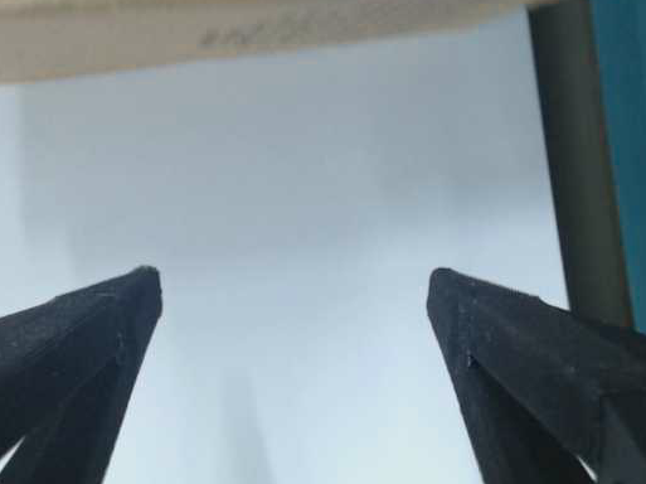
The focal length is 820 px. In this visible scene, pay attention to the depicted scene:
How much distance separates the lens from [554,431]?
0.323ft

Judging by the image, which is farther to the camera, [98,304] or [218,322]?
[218,322]

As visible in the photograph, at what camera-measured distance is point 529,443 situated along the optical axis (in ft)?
0.406

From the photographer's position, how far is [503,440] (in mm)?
124

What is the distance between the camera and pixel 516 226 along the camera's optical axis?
253 millimetres

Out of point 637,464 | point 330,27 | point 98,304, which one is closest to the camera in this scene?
point 637,464

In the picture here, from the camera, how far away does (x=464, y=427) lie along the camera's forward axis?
9.86 inches

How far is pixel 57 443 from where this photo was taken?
0.401 feet

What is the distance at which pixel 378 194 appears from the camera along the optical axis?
0.241 meters

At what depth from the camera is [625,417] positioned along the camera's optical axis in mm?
82

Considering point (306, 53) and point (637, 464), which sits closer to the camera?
point (637, 464)

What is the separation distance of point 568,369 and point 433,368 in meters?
0.154

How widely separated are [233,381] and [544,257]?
103 millimetres

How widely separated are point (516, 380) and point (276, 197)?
133 mm

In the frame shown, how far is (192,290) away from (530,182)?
10.8cm

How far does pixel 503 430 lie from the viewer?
125 mm

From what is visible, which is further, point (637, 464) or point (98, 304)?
point (98, 304)

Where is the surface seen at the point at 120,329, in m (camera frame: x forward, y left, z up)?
(0.131, 0.033, -0.014)

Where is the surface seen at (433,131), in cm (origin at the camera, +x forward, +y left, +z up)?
(24.5, -3.3, 3.3)

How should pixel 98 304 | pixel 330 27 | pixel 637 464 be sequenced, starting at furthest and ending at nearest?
1. pixel 330 27
2. pixel 98 304
3. pixel 637 464

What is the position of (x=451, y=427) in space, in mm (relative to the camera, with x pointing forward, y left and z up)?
(250, -39, -57)

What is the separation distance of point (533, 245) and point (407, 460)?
0.076 metres

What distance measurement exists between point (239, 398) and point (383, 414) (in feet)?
0.143
